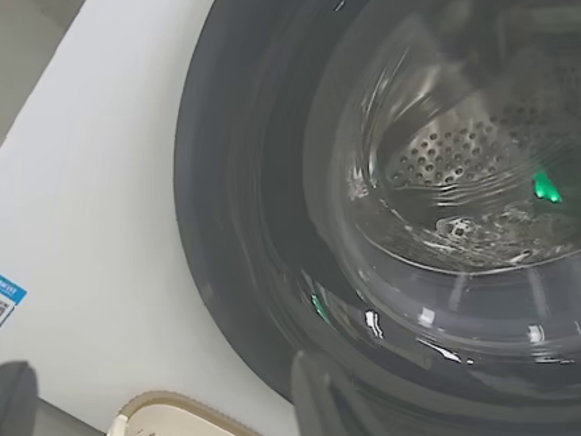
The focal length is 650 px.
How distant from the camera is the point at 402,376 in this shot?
1.620 ft

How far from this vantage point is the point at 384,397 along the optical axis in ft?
1.641

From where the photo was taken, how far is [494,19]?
0.420m

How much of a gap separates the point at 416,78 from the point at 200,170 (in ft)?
0.502

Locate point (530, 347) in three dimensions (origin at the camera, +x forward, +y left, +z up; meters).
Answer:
(0.527, -0.179, -0.100)

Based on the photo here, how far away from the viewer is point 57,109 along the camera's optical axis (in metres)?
0.404

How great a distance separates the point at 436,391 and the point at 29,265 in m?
0.321

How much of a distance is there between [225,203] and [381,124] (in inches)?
4.81

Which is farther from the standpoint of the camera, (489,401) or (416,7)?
(489,401)

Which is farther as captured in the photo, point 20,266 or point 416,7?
point 20,266

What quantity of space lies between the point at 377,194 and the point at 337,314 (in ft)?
0.305

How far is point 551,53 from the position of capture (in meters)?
0.442

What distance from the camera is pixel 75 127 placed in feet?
1.349

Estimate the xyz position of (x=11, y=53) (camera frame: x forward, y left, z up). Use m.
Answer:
(0.909, 0.406, 0.240)

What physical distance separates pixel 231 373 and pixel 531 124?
293mm

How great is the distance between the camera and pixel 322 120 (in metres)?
0.416

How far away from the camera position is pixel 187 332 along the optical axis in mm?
516

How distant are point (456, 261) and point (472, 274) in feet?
0.058

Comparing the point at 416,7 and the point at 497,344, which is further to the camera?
the point at 497,344

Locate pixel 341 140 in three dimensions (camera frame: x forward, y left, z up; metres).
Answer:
(0.442, -0.031, 0.050)

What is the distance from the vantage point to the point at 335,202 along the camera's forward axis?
0.466 metres
